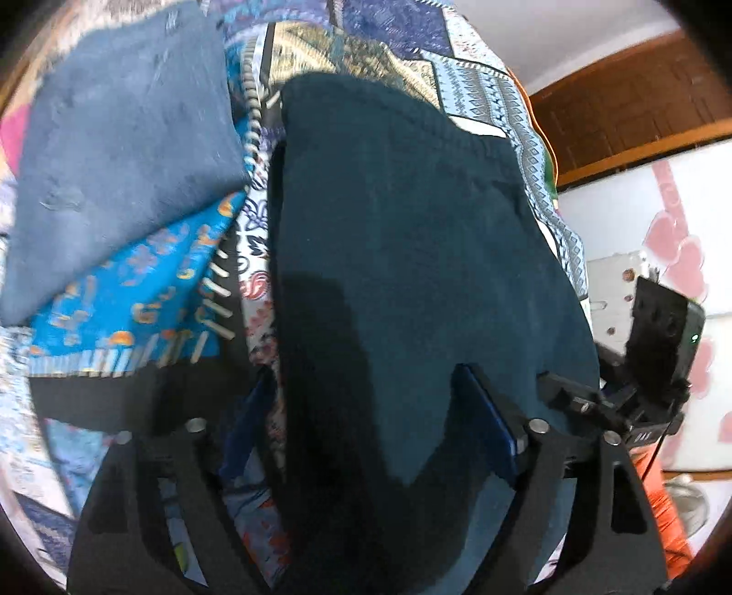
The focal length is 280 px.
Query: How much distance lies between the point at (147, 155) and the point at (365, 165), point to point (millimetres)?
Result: ~116mm
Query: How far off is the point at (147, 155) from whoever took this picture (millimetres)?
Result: ~98mm
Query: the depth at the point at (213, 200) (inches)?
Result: ~4.5in
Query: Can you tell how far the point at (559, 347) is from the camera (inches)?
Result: ~6.4in
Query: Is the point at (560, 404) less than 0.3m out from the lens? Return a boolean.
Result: true
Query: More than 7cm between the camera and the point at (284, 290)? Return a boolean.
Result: true
